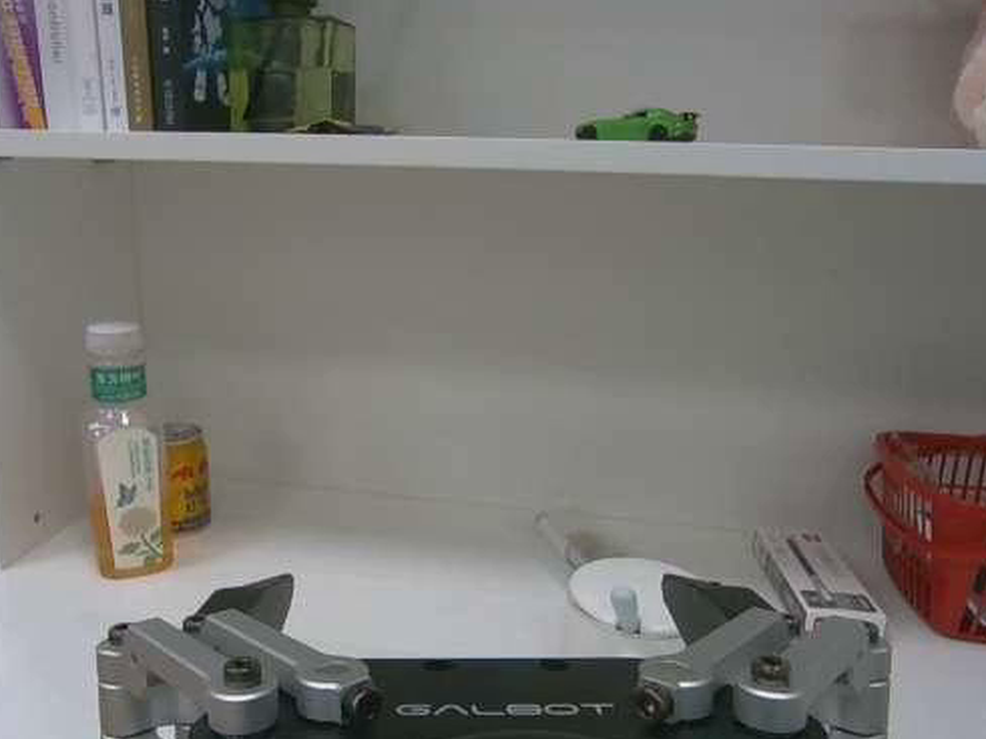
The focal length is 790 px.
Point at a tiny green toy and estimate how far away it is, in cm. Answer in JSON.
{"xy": [647, 125], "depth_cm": 51.8}
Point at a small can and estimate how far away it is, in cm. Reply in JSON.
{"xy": [183, 438], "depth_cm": 70.7}
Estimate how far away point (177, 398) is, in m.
0.842
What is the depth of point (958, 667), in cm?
55.5
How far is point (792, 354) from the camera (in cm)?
70.8
